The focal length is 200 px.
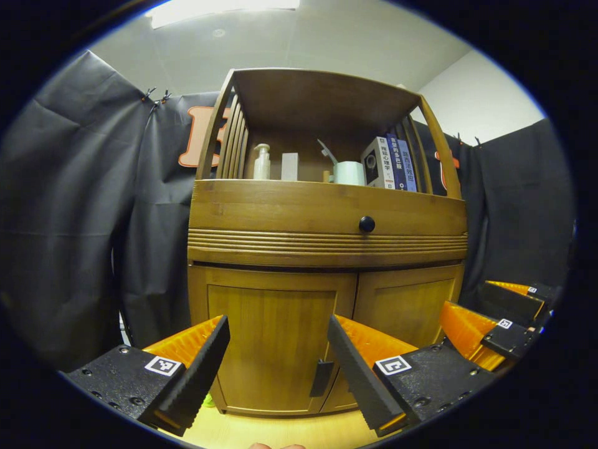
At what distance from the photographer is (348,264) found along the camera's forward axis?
11.64 inches

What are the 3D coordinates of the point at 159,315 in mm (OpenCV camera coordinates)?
(-515, 392, 540)

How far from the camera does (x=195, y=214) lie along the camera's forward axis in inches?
11.22

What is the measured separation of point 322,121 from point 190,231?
63.7cm

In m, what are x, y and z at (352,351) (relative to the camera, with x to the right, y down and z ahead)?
(0.033, 0.081, 0.090)

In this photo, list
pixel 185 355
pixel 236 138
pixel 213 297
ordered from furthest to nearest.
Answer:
pixel 236 138
pixel 213 297
pixel 185 355

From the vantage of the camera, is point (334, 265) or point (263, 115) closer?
point (334, 265)

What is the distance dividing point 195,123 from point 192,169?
26.6cm

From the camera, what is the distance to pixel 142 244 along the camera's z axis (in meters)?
0.55

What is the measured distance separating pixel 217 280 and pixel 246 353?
17.2cm

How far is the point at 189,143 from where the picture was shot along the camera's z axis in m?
0.69

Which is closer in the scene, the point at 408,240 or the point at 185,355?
the point at 185,355

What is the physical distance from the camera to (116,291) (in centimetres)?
42.9

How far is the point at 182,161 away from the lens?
67.4 cm

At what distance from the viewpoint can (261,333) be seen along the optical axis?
11.41 inches

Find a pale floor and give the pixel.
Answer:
(280, 430)

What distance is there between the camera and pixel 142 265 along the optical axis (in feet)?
1.75

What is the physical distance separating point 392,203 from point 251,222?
237 millimetres
